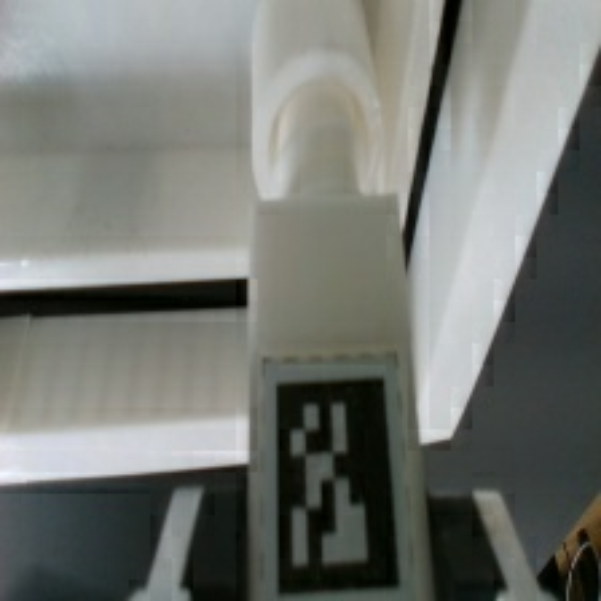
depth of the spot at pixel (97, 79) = 126 mm
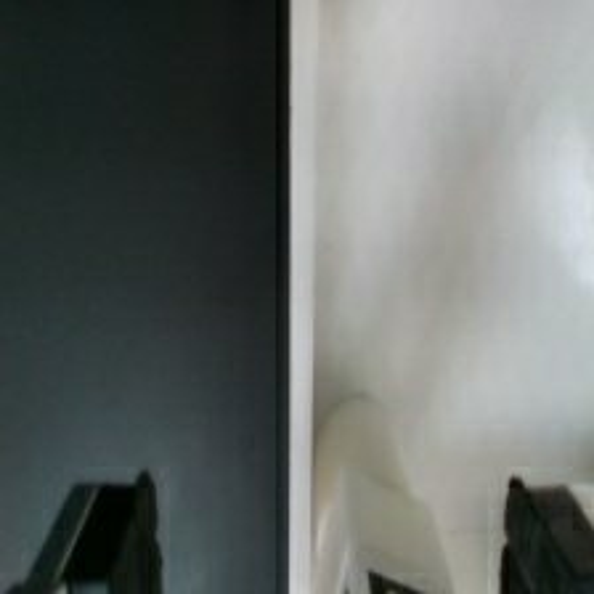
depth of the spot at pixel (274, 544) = 171 mm
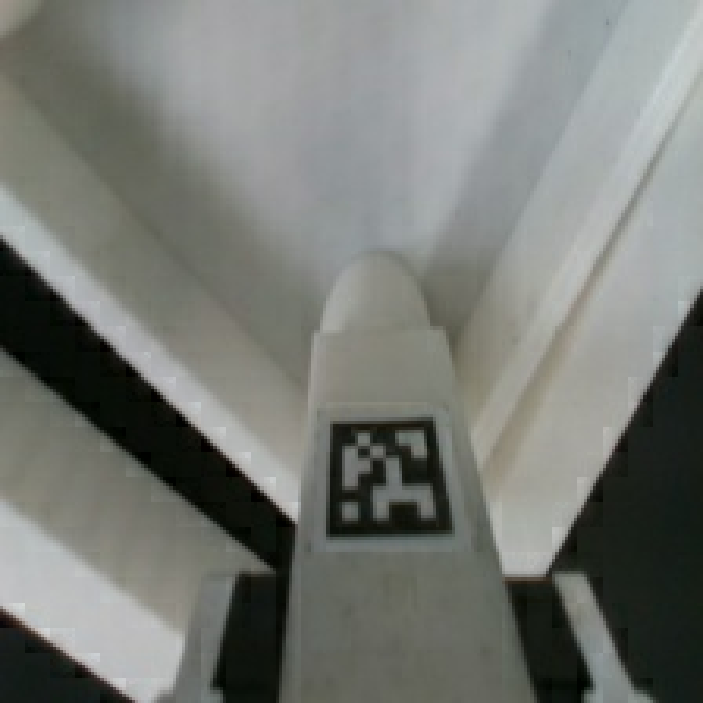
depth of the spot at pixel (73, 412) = 154 mm
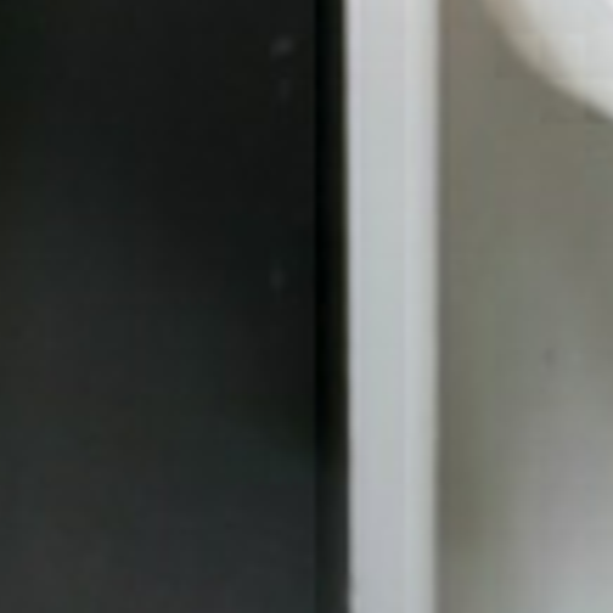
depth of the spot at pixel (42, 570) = 113 mm
